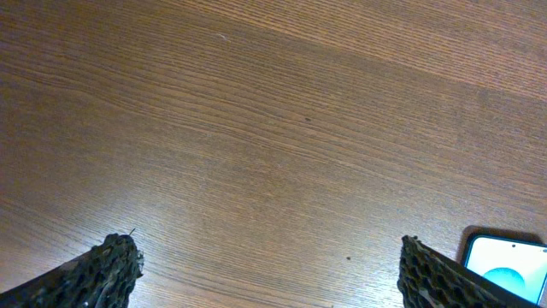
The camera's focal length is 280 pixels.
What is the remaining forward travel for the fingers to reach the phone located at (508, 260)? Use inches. Roughly 4.9 inches.
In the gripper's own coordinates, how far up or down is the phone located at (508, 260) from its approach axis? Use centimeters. 13.8 centimeters down.
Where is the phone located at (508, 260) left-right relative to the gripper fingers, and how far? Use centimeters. 22.8 centimeters to the right.
